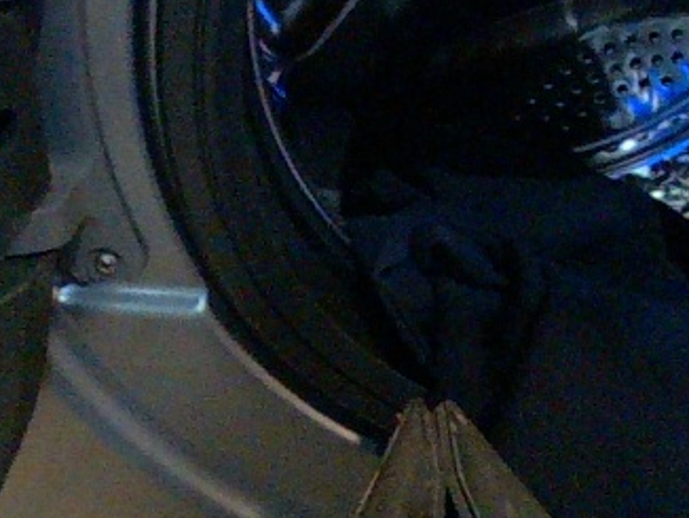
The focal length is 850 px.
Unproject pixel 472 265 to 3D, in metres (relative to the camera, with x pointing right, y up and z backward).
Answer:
(0.060, -0.003, -0.398)

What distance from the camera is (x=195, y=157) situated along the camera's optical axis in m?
0.287

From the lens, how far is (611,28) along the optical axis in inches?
27.67

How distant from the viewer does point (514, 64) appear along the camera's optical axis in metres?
0.714

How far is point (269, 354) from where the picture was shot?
341 millimetres

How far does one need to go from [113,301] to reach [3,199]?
0.257 feet

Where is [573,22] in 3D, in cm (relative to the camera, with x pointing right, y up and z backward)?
(18.9, 19.5, -69.7)

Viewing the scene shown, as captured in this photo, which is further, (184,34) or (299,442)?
(299,442)

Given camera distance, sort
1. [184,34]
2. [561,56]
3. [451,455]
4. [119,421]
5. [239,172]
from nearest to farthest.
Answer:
[451,455] < [184,34] < [239,172] < [119,421] < [561,56]

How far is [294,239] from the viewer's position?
0.344 m

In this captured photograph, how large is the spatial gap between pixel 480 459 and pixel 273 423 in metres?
0.277

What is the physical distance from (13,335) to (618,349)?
245 millimetres

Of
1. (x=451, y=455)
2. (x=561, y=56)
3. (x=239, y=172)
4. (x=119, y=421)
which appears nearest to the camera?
(x=451, y=455)

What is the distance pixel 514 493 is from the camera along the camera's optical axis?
8.0 cm

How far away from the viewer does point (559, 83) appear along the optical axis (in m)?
0.726

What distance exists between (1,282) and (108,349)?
71 millimetres

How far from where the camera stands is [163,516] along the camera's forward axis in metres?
0.385

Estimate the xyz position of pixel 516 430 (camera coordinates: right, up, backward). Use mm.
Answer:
(73, -73, -358)

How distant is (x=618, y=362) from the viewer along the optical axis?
36.4 cm

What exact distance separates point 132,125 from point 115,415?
12.7cm

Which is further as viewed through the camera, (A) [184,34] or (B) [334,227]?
(B) [334,227]

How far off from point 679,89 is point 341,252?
477 millimetres

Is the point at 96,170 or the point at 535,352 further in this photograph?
the point at 535,352
